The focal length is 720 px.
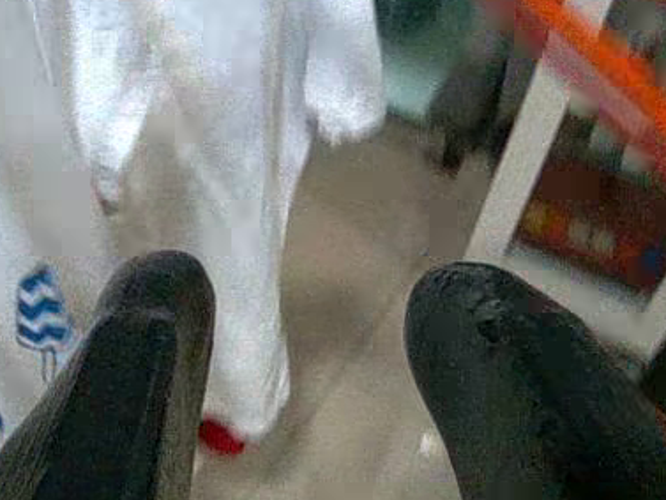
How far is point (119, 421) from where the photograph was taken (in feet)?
0.207

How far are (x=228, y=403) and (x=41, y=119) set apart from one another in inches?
17.05

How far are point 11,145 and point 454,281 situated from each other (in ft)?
0.901

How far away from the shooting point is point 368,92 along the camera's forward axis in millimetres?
565

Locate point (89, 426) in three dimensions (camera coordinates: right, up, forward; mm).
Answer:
(-22, -16, 62)

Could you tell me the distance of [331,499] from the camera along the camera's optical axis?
93.0 centimetres

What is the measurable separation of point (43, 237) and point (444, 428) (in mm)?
289

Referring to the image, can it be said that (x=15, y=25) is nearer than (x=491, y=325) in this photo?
No

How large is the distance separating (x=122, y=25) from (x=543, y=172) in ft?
2.826

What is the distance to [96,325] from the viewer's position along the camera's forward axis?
7.5 cm

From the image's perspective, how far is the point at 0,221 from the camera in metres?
0.312

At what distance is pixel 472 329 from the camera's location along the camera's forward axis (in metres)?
0.086

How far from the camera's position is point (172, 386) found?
0.070 meters

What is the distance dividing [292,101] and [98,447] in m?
0.508

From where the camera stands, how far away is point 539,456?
0.070 metres

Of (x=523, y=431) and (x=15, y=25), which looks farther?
(x=15, y=25)

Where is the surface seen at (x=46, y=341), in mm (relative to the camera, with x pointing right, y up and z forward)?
(-145, -47, 347)

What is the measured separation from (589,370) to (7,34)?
0.303 meters

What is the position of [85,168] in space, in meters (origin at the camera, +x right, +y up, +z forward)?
(-0.130, 0.042, 0.359)

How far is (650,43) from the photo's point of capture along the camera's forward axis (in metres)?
0.986
